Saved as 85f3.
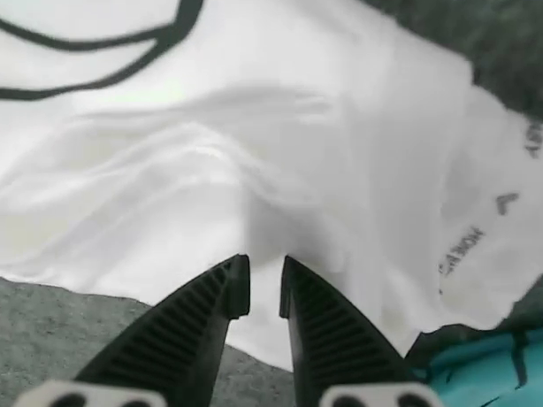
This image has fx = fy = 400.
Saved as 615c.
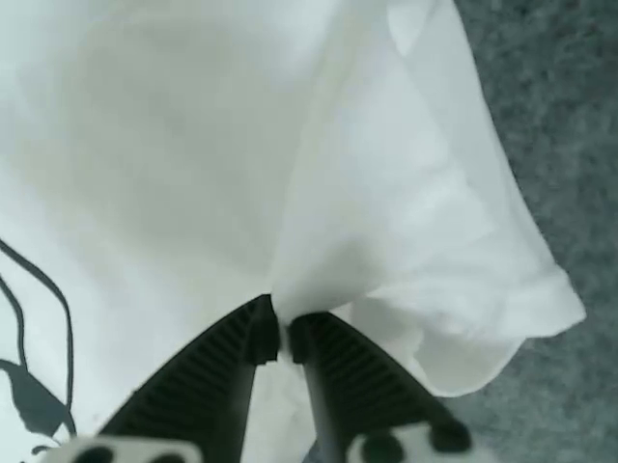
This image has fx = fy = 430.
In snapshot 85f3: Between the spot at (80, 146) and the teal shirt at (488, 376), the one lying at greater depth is the teal shirt at (488, 376).
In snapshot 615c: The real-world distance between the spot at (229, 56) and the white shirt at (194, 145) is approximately 0.031 m.
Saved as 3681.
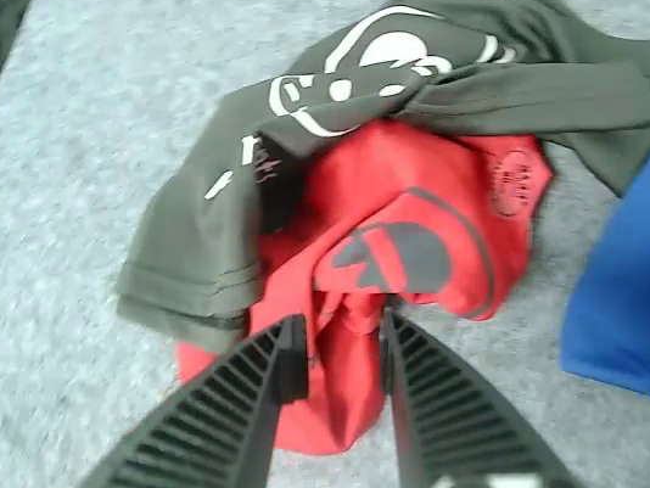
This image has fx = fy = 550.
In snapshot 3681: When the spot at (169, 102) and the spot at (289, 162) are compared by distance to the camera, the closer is the spot at (289, 162).
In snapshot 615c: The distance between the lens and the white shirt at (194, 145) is 0.150 m.
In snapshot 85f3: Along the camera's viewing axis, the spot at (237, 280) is 0.118 m out.
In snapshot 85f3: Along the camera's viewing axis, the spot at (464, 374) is 0.150 m out.
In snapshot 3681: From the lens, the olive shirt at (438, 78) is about 0.259 m away.
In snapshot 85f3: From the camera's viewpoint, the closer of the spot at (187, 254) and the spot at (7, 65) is the spot at (7, 65).
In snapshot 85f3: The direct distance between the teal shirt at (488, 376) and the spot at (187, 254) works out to 0.120 m.
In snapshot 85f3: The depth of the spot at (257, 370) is 0.193 m.
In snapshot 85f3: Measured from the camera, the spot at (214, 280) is 0.115 m away.
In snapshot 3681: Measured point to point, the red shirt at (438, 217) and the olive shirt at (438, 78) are 0.072 m apart.
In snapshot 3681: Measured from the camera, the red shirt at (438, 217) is 0.235 m away.
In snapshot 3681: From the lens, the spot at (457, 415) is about 0.094 m away.
